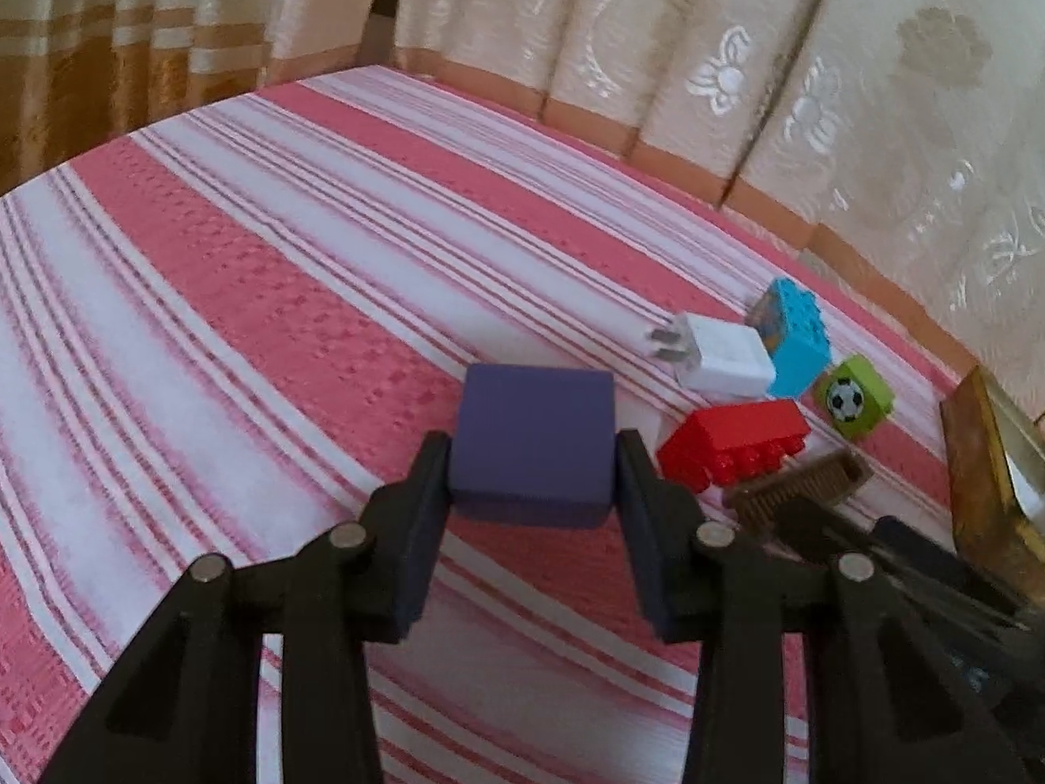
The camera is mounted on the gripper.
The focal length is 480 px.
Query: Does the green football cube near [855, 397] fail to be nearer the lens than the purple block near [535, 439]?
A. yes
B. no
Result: A. yes
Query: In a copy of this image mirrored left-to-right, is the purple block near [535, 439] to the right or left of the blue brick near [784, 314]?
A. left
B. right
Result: B. right
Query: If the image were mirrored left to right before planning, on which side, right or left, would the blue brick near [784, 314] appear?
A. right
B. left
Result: B. left
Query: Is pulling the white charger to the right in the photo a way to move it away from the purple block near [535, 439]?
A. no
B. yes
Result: B. yes
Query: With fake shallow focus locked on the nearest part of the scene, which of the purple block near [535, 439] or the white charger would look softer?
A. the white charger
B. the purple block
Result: A. the white charger
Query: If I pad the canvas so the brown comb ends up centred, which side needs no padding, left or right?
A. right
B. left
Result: B. left
